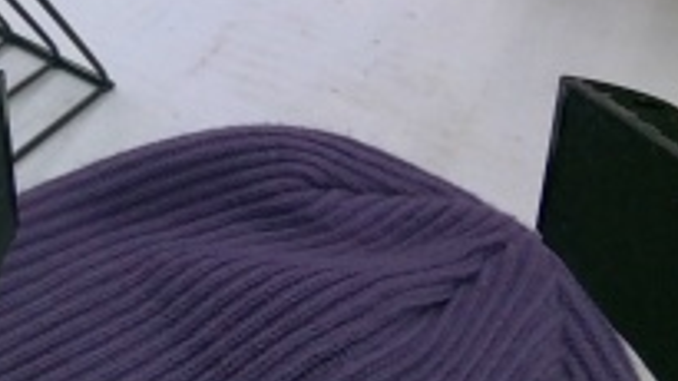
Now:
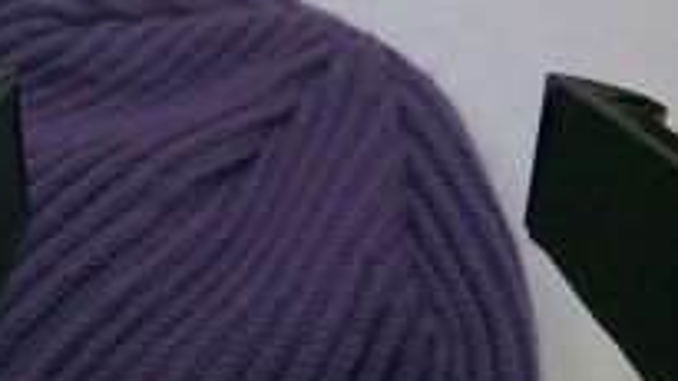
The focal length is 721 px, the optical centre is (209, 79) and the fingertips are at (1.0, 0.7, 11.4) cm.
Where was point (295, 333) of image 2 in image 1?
out of view
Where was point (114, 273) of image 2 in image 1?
[348, 358]
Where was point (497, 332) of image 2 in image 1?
out of view
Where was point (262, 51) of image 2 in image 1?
[454, 229]
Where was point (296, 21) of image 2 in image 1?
[479, 212]
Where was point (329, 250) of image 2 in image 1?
[505, 373]
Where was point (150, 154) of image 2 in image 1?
[374, 283]
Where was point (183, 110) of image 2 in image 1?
[394, 260]
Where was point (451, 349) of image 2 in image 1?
out of view
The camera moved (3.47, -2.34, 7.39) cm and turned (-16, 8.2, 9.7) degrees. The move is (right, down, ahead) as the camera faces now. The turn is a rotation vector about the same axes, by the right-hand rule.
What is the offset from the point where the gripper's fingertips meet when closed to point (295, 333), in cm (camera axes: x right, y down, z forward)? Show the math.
Match in image 1: out of view, so can't triangulate
Depth by eye ≈ 13.4 cm
Right of the camera = (x - centre x) × depth / focal length = (295 - 209) × 13.4 / 721 = 1.6 cm
Down from the camera = (y - centre y) × depth / focal length = (333 - 79) × 13.4 / 721 = 4.7 cm
Offset = (right, down, depth) - fingertips = (1.6, 4.7, 13.4) - (1.0, 0.7, 11.4) = (0.6, 4.0, 2.0) cm
Would closing now pinch that exact spot? no
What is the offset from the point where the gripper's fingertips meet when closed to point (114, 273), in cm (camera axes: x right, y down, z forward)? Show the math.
Match in image 1: (348, 358)
Lens distortion: small
Corrected for the turn = (348, 358) rotated by (16, -8.2, -9.7) degrees = (263, 125)
Disparity in x = 263 - 114 = 149 px
Pixels from centre = 263 - 209 = 54 px
Depth = (focal length × move right - pixels from centre × move ahead) / disparity = (721 × 3.47 - 54 × 7.39) / 149 = (2501.87 - 399.06) / 149 = 2102.81 / 149 = 14.1 cm
Right of the camera = (x - centre x) × depth / focal length = (114 - 209) × 14.1 / 721 = -1.9 cm
Down from the camera = (y - centre y) × depth / focal length = (273 - 79) × 14.1 / 721 = 3.8 cm
Offset = (right, down, depth) - fingertips = (-1.9, 3.8, 14.1) - (1.0, 0.7, 11.4) = (-2.9, 3.1, 2.7) cm
Would closing now pinch that exact spot? no
